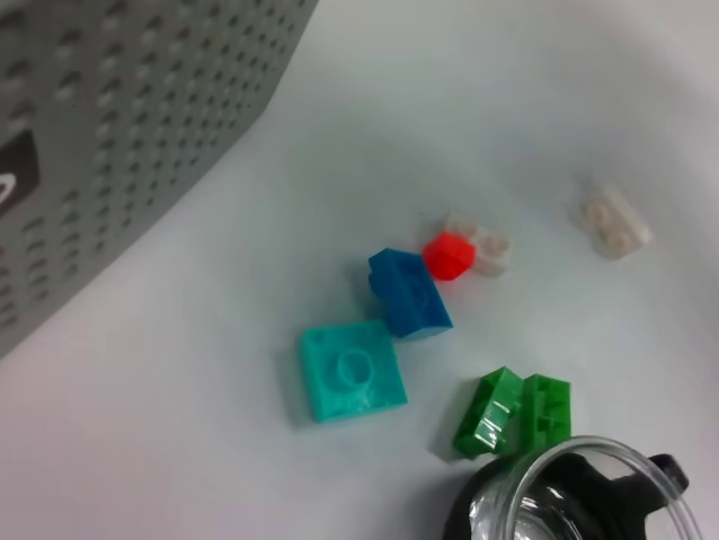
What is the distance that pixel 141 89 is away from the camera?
0.143 meters

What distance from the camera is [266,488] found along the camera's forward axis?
0.734 feet

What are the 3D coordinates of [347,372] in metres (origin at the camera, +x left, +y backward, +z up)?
(0.004, -0.239, -0.036)

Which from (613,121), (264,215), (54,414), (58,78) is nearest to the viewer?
(58,78)

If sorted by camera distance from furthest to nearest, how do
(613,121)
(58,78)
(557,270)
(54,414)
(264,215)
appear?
(613,121)
(557,270)
(264,215)
(54,414)
(58,78)

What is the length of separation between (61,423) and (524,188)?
22.0 cm

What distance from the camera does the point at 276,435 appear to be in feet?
0.760

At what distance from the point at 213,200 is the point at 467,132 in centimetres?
13.0

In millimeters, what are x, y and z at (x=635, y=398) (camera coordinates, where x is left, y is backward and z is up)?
(-117, -296, -55)

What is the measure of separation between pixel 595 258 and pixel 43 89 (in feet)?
0.870

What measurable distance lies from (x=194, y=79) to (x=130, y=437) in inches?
4.50

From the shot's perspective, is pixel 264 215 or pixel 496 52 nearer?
pixel 264 215

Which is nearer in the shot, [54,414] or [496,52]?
[54,414]

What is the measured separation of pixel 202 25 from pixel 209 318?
117mm

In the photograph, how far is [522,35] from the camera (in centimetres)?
36.8

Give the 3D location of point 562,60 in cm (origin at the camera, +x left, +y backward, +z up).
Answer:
(-10.9, -37.2, 11.2)

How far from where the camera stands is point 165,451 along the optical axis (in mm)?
217

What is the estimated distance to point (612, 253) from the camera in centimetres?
32.5

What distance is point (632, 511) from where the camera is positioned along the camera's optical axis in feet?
0.707

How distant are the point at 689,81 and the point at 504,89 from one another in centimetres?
13.6

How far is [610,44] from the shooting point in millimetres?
394

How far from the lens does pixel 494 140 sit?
32.8 cm

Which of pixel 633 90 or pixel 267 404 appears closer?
pixel 267 404
